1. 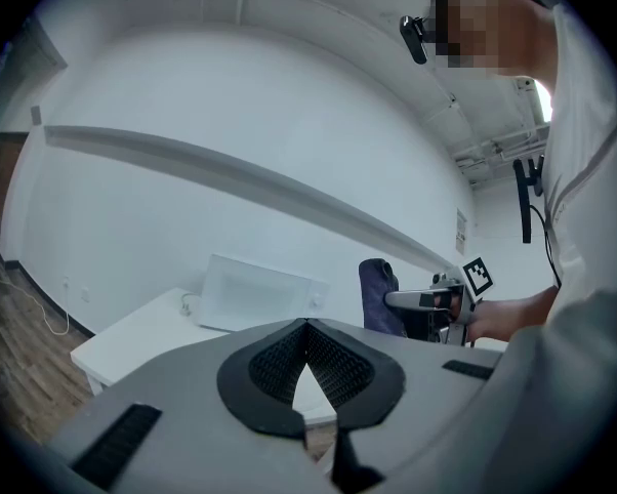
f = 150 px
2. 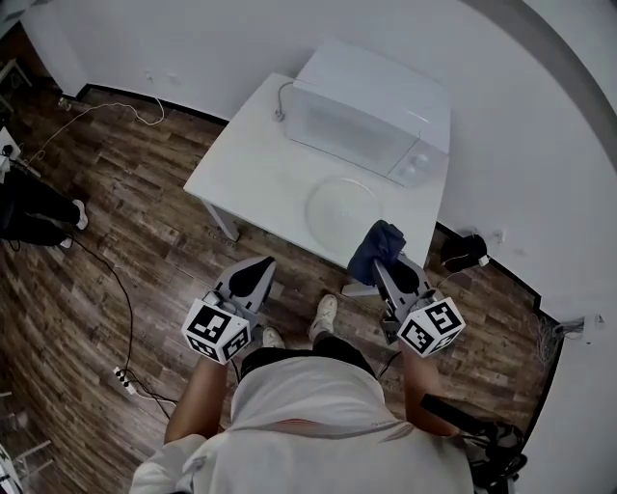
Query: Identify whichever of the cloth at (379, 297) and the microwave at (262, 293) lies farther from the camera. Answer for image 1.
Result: the microwave
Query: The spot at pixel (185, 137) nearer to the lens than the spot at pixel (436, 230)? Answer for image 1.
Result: yes
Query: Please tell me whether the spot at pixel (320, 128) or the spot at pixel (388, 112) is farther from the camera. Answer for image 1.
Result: the spot at pixel (388, 112)
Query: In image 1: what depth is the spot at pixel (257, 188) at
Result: 89.3 cm
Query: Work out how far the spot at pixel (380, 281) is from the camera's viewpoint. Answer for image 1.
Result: 24.6 cm
